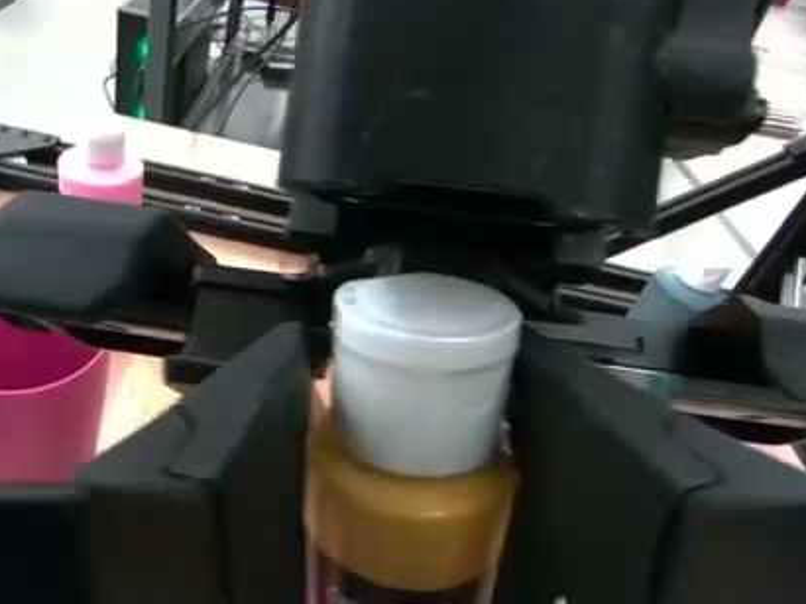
Turn the image upside down: which of the white cap located at (427, 327) or the brown paint bottle located at (409, 467) would now appear lower?
=> The white cap
If you pan a magnifier downward starting at the photo's top edge, which of the brown paint bottle located at (409, 467) or the white cap located at (427, 327) does it pass over first?
=> The white cap
